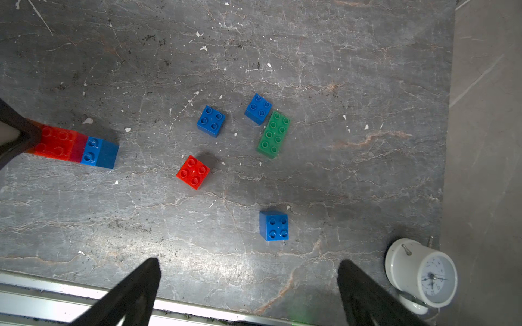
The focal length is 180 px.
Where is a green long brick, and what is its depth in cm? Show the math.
Pixel: (278, 125)
Opposite edges: (265, 155), (282, 114)
Apparent span = √((282 − 265)² + (155 − 114)²) = 44 px
True span ≈ 6.6 cm
Distance from the camera = focal length × true span / apparent span = 180 × 6.6 / 44 = 27.0 cm
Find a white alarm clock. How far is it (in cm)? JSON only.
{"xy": [421, 270], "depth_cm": 26.6}
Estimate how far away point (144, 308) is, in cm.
8.3
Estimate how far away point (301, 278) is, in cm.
28.7
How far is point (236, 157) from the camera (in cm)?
28.9
